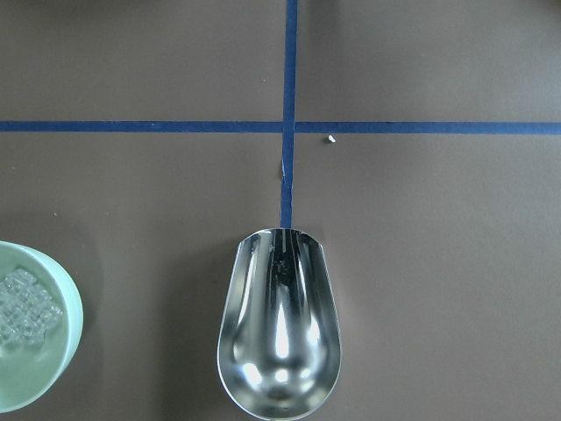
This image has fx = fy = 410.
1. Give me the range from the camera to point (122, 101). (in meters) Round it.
~0.37m
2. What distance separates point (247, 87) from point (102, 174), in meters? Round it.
~0.15m
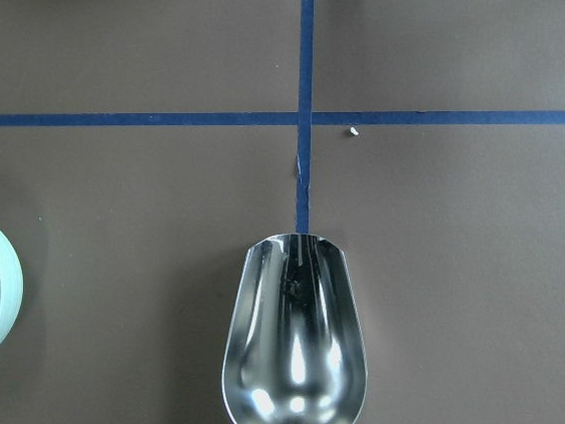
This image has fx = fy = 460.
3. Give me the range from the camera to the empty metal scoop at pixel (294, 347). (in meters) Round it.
~0.33m
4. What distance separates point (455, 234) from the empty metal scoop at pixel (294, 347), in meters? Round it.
~0.15m
